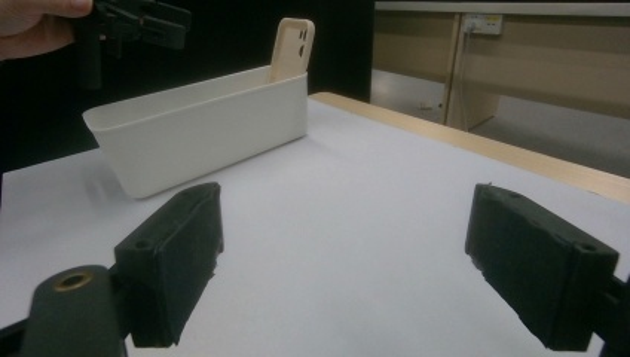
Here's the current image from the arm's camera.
So how far away from us is the spot at pixel [159, 308] in this picture? Answer in a sentence.
The distance between the lens and the spot at pixel [159, 308] is 67 millimetres.

Where along the depth axis is the spot at pixel [339, 256], counting from the camera? Answer in a sentence.
The camera depth at the spot at pixel [339, 256] is 281 millimetres.

Can you tell how far the spot at pixel [367, 280] is from the camera? Answer in a sentence.
Seen from the camera, the spot at pixel [367, 280] lies at a depth of 257 millimetres.

camera to the spot at pixel [250, 222] distance pls
Answer in a sentence.
Relative to the camera, the spot at pixel [250, 222] sits at a depth of 331 millimetres.

How distant is the spot at pixel [250, 222] from the spot at pixel [529, 128]? Answer in a sentence.
The distance of the spot at pixel [529, 128] from the spot at pixel [250, 222] is about 2177 millimetres.

Report the depth value at the spot at pixel [476, 146]. Answer in a sentence.
From the viewpoint of this photo, the spot at pixel [476, 146] is 471 millimetres away.

